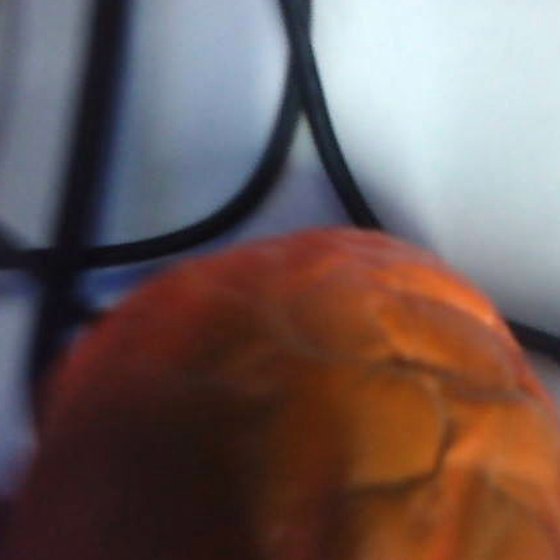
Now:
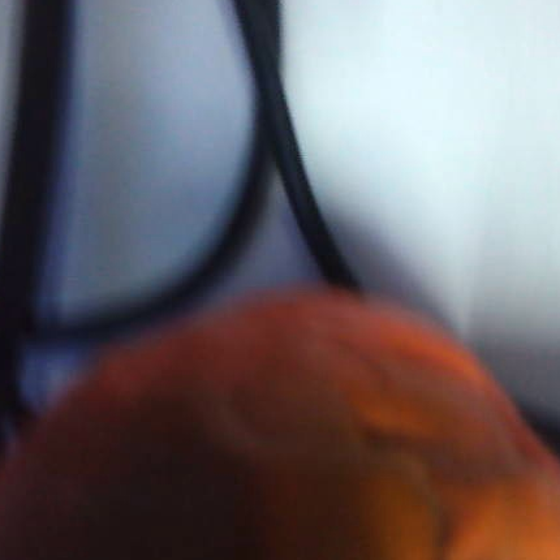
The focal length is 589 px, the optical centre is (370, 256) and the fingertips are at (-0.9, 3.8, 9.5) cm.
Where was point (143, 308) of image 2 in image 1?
[185, 241]
